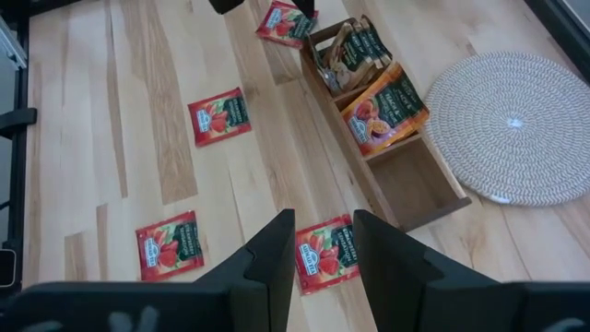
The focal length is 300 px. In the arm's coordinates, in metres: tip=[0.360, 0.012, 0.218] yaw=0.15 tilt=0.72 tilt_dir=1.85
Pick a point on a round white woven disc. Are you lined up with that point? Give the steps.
Round white woven disc: at (509, 100)
Spot straight below the gripper: (329, 257)
Offset right in the picture ≈ 0.219 m
Offset up in the picture ≈ 0.175 m
Picture right, in the arm's axes = (cos(yaw), sin(yaw)) = (cos(0.15), sin(0.15)) = (0.989, 0.149)
Picture up, in the arm's axes = (-sin(yaw), cos(yaw)) = (-0.149, 0.989)
Move = offset right × picture right + offset up × picture up = 0.219 × (0.989, 0.149) + 0.175 × (-0.149, 0.989) = (0.191, 0.206) m
Target = tip + move = (0.360, 0.012) + (0.191, 0.206) = (0.551, 0.218) m
Length of the move = √(0.191² + 0.206²) = 0.281 m
Lined up (within 0.02 m)? 0.281 ≥ 0.02, so no
